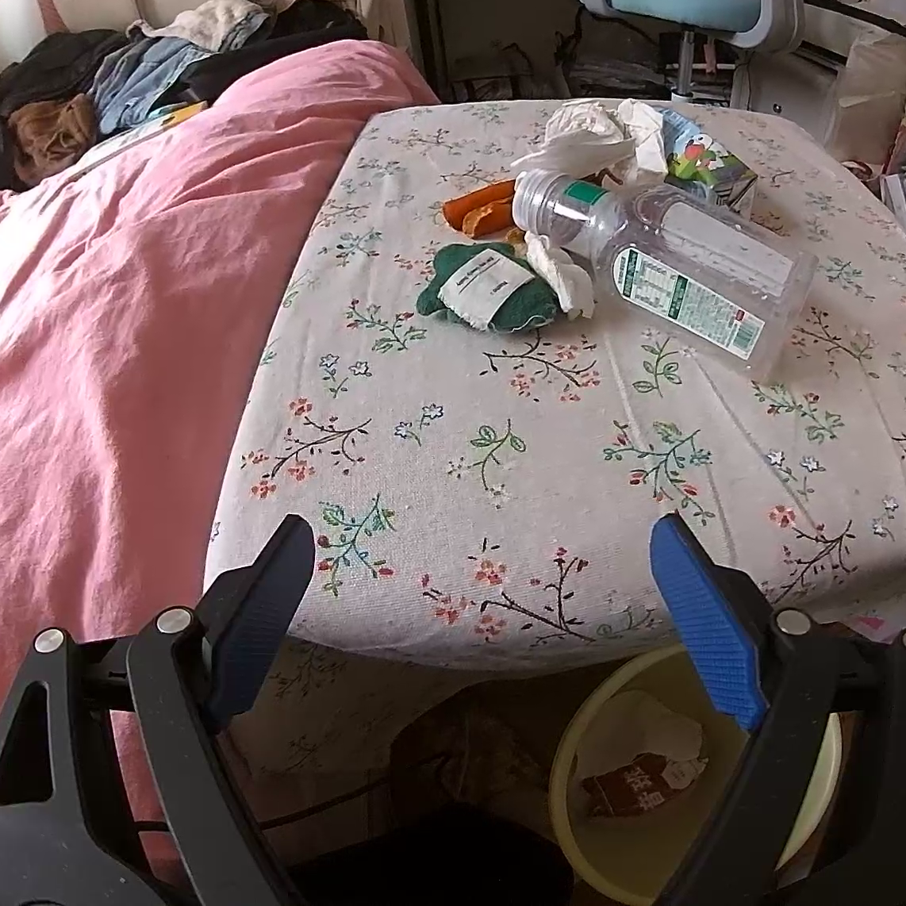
Question: Hey, how wide's the white label at (x=487, y=288)? Use inches.
Answer: 1.5 in

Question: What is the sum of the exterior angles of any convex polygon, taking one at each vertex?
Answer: The exterior angles of any convex polygon sum to 360 degrees.

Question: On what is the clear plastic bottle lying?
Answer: On the floral cloth

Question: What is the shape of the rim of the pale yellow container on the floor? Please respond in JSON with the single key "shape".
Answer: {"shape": "round"}

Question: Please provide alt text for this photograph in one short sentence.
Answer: A gripper with blue pads faces a cloth-covered surface holding an empty bottle, crumpled tissues and other small items.

